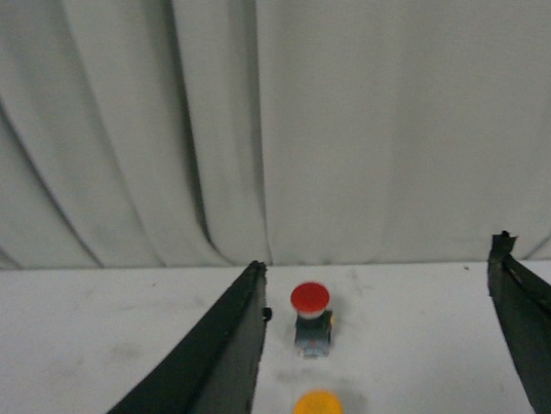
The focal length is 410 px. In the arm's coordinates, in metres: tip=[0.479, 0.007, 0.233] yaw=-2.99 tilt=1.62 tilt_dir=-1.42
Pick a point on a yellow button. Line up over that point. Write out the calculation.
Yellow button: at (318, 399)
Spot straight below the gripper: below the image
Gap right in the image ~ -0.023 m
Gap up in the image ~ 0.117 m
Image right, in the arm's axes = (cos(yaw), sin(yaw)) = (cos(-2.99), sin(-2.99)) = (-0.989, -0.151)
Image up, in the arm's axes = (-sin(yaw), cos(yaw)) = (0.151, -0.989)
Move = gap right * image right + gap up * image up = -0.023 * (-0.989, -0.151) + 0.117 * (0.151, -0.989) = (0.040, -0.112) m
New position = tip + move = (0.479, 0.007) + (0.040, -0.112) = (0.519, -0.105) m
Distance to move = sqrt(0.040**2 + (-0.112)**2) = 0.119 m
Lined up before moving (within 0.02 m)? 0.119 >= 0.02, so no
